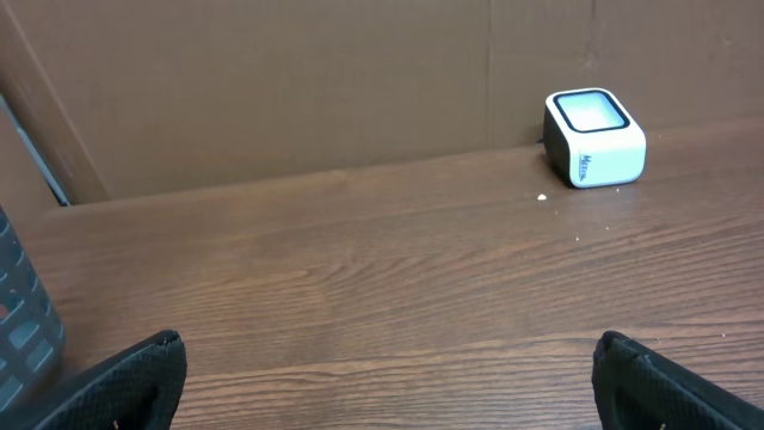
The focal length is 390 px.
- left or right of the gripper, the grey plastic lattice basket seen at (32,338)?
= left
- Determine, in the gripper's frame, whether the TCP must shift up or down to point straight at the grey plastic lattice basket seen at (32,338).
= Down.
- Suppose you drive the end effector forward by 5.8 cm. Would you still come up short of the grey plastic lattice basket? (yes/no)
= Yes.
